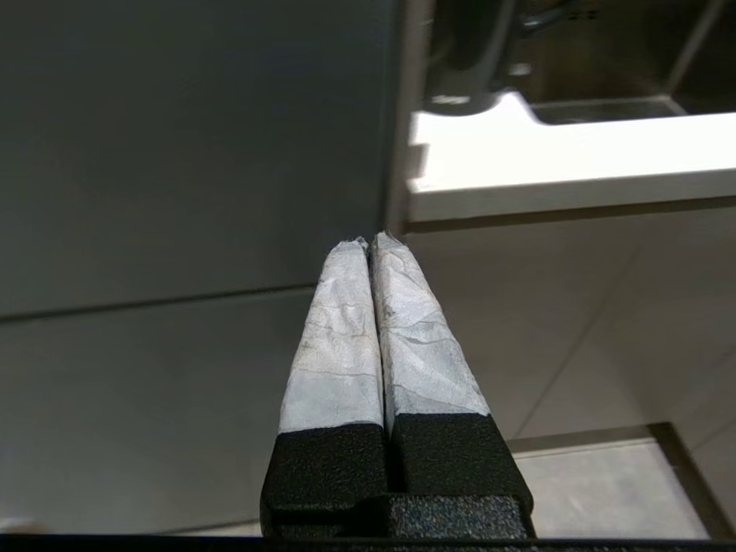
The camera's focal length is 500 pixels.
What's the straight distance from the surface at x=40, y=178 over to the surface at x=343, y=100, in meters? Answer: 0.220
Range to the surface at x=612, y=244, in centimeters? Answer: 64.9
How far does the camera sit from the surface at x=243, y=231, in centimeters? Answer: 40.8
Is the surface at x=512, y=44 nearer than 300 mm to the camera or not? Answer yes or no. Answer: no
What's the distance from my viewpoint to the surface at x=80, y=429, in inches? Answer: 24.1
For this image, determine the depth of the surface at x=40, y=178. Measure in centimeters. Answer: 33.2
